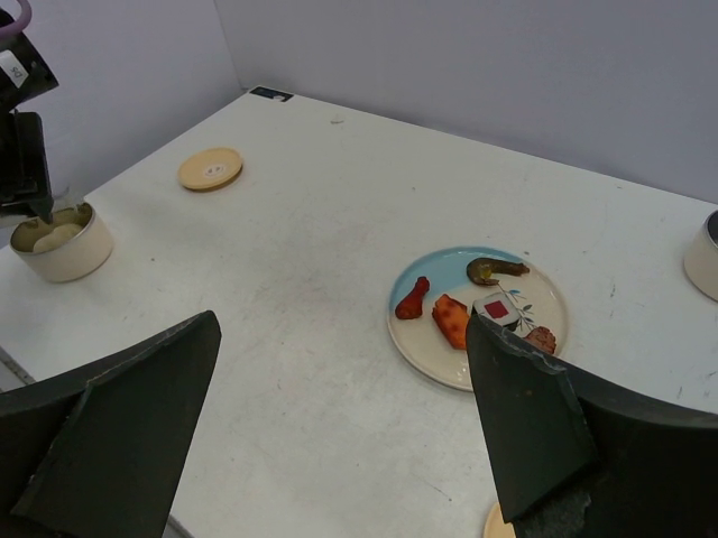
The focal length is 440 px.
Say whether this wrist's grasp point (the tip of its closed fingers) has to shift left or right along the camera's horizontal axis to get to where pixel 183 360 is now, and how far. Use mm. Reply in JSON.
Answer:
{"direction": "left", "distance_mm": 42}

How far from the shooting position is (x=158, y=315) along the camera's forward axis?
57.4cm

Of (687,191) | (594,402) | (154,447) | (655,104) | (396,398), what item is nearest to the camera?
(594,402)

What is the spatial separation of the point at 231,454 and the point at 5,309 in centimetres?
42.6

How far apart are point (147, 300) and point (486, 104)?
0.607 meters

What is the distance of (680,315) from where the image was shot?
1.624 ft

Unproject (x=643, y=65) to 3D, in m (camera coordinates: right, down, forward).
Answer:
(0.369, -0.273, 0.564)

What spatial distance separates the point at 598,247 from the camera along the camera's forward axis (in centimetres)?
57.7

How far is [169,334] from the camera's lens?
4.68 inches

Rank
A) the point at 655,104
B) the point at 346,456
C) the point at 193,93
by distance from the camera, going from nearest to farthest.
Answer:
the point at 346,456 < the point at 655,104 < the point at 193,93

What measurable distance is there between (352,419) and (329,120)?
614mm

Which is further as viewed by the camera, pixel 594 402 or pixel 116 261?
pixel 116 261

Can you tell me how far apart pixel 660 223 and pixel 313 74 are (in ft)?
2.232

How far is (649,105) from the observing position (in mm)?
590

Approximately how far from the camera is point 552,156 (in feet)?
2.356

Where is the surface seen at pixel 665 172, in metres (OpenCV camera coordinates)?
(0.445, -0.151, 0.630)

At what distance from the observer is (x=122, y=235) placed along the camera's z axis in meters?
0.690

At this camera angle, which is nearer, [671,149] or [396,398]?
[396,398]

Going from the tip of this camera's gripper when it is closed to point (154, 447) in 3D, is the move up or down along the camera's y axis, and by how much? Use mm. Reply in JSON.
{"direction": "down", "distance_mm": 25}

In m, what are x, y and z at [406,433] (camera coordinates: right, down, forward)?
(0.047, 0.158, 0.438)

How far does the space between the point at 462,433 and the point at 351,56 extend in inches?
27.19

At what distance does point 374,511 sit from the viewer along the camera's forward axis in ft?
1.290

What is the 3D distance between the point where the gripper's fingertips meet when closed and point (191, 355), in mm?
49

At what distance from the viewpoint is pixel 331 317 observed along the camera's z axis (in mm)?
543

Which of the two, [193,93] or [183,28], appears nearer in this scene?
[183,28]

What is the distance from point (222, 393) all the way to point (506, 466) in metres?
0.430

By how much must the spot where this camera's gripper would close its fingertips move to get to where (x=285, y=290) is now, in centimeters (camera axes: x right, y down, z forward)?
(-9.1, 0.3, 43.1)
